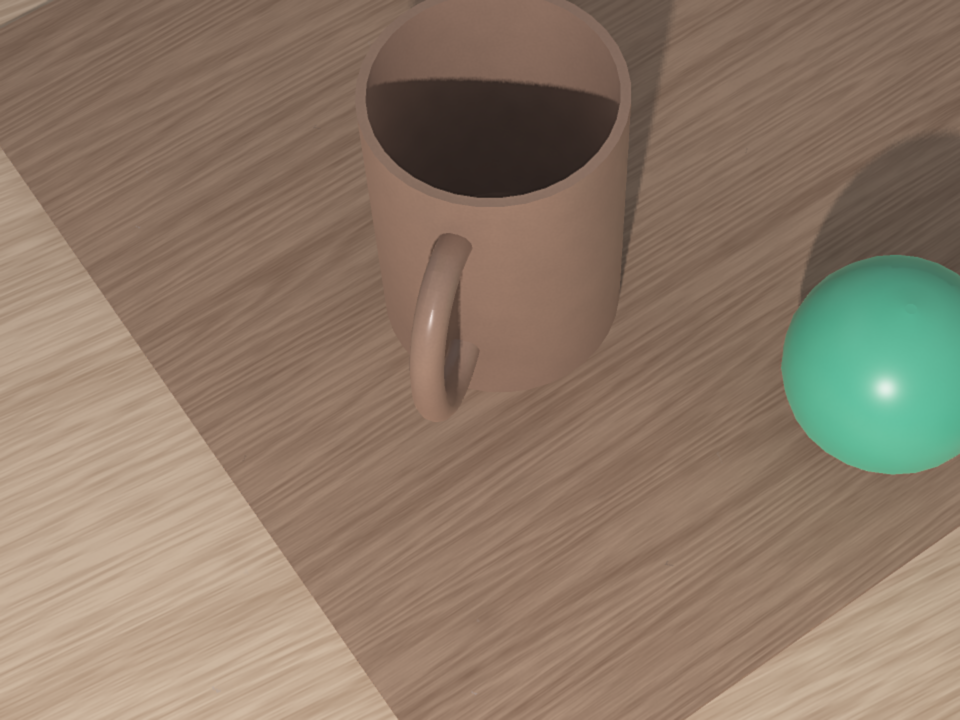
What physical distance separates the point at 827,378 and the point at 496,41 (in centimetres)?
14.3

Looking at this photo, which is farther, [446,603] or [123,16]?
[123,16]

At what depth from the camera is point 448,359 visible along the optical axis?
576mm

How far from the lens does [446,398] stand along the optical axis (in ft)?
1.78

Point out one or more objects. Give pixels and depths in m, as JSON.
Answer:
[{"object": "ball", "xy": [879, 364], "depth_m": 0.533}]

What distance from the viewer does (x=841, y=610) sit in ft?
1.85

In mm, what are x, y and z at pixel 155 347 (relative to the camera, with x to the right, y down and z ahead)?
(-108, -4, 615)

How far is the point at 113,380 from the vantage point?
0.61 meters

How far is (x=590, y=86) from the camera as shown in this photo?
560 millimetres

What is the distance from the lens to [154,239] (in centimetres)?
63.6

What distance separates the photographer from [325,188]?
2.112 ft

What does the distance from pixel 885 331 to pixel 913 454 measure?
3.9cm

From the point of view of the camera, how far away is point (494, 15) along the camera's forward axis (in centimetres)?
55.3

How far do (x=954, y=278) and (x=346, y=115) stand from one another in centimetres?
22.6

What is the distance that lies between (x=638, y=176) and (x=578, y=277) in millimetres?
97

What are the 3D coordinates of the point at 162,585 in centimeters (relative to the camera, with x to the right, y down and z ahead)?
(-9.9, 7.0, 57.6)

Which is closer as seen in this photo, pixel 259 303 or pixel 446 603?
pixel 446 603

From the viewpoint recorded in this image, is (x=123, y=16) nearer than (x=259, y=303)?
No
